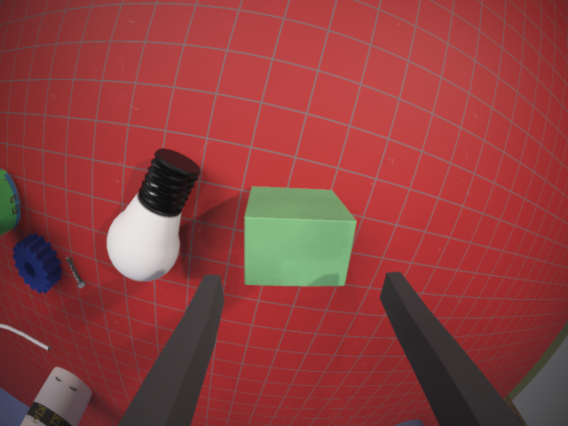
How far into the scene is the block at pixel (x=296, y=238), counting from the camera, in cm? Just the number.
10.9
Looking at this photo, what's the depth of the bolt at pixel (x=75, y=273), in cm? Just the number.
16.1
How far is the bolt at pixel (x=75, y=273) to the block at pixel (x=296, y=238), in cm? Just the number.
18.0
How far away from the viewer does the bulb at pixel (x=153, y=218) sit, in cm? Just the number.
11.8
